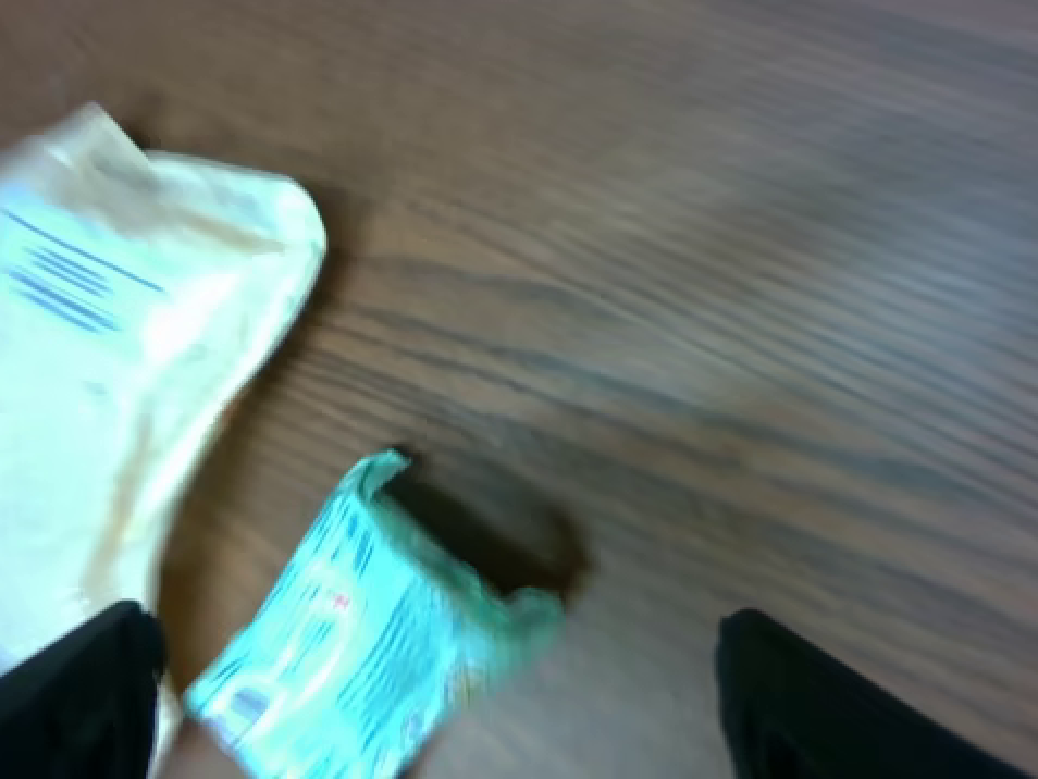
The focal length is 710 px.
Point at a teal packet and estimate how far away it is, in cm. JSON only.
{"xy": [381, 638], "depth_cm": 19.3}
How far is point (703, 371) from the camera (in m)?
0.184
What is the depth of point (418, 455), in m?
0.217
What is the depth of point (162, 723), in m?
0.263
